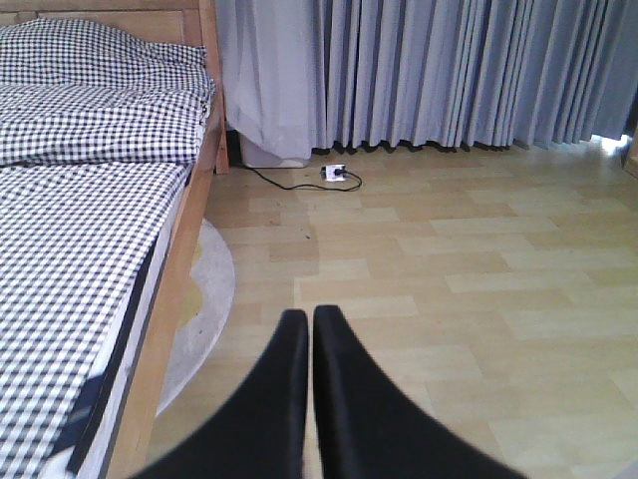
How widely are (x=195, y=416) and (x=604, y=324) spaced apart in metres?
1.216

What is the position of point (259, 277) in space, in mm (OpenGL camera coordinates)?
(-169, -201, -1696)

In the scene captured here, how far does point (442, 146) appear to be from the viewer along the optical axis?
2658 millimetres

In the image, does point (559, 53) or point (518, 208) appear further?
point (559, 53)

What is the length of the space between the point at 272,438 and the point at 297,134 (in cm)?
235.3

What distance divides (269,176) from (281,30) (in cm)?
66.4

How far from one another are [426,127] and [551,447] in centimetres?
177.6

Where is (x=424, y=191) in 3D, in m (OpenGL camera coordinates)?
(0.528, 0.129, -2.270)

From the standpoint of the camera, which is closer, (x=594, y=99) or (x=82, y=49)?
(x=82, y=49)

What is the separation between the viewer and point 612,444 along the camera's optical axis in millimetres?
1154

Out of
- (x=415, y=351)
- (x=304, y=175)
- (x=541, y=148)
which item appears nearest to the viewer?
(x=415, y=351)

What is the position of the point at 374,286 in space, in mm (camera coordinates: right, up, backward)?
(219, -227, -1657)

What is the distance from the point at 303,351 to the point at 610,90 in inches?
118.94

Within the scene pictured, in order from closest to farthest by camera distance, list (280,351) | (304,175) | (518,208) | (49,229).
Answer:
1. (280,351)
2. (49,229)
3. (518,208)
4. (304,175)

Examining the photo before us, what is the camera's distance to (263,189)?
89.79 inches

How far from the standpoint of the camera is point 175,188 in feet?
4.124

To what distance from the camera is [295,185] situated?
2.326 m

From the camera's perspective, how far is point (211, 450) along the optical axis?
0.245 feet

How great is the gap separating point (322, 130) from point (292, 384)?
250.3 cm

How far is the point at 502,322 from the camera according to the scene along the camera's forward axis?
151.0 cm

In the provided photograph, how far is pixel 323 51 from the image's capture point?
92.87 inches

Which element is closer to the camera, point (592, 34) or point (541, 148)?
point (592, 34)

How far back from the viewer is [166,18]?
2.056m
